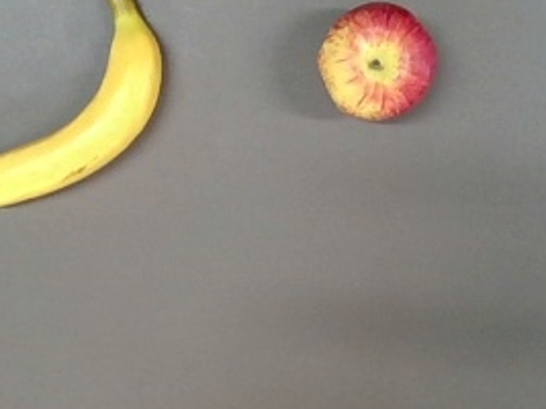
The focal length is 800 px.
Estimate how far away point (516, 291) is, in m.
0.591
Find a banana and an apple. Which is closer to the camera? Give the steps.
Banana: pixel (31, 170), depth ~ 55.3 cm
Apple: pixel (377, 58), depth ~ 49.6 cm
Depths: 49.6 < 55.3
Closer to the camera: apple
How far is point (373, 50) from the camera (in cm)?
49.6
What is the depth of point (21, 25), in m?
0.565
